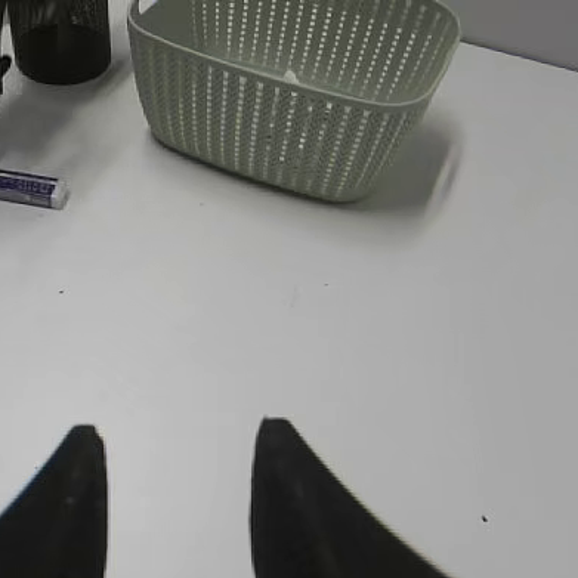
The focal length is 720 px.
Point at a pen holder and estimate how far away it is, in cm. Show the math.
Location: (58, 33)
Edges: (12, 42), (110, 42)
Span in pixels = 110 − 12 = 98 px
Physical span ≈ 7.5 cm
Depth = focal length × physical span / span in pixels = 720 × 7.5 / 98 = 55.1 cm
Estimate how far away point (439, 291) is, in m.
0.46
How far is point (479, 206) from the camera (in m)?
0.51
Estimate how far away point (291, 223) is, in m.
0.49
